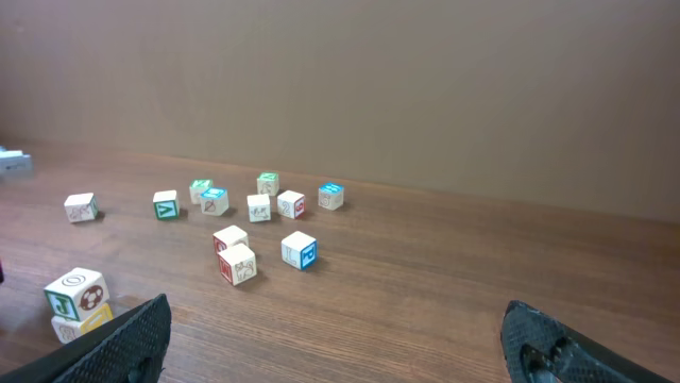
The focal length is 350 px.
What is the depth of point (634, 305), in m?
0.365
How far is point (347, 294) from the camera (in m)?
0.368
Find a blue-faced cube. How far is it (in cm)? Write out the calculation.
Pixel: (299, 244)
Endpoints: (281, 241), (316, 258)
Apparent size = √((316 - 281)² + (258 - 241)²) = 39 px
Actual size ≈ 4.5 cm
Depth = focal length × actual size / apparent size = 350 × 4.5 / 39 = 40.4 cm
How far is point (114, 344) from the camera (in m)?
0.071
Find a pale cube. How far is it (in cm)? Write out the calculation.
Pixel: (77, 293)
Endpoints: (66, 275), (90, 314)
Apparent size = √((90 - 66)² + (314 - 275)²) = 46 px
Actual size ≈ 4.0 cm
Depth = focal length × actual size / apparent size = 350 × 4.0 / 46 = 30.4 cm
